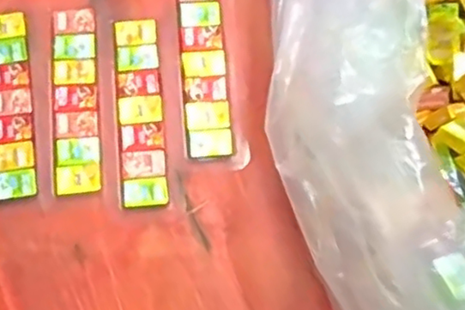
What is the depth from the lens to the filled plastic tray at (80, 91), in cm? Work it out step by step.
Opposite edges: (73, 10), (79, 195)
True size across the line of sight ~ 11.2 cm
Size in pixels = sqrt((79 - 73)**2 + (195 - 10)**2) = 185 px
Focal length ~ 620 px
Depth = focal length * true size / size in pixels = 620 * 11.2 / 185 = 37.5 cm
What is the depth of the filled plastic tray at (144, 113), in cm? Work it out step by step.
Opposite edges: (135, 20), (145, 208)
True size across the line of sight ~ 11.5 cm
Size in pixels = sqrt((145 - 135)**2 + (208 - 20)**2) = 188 px
Depth = focal length * true size / size in pixels = 620 * 11.5 / 188 = 37.9 cm
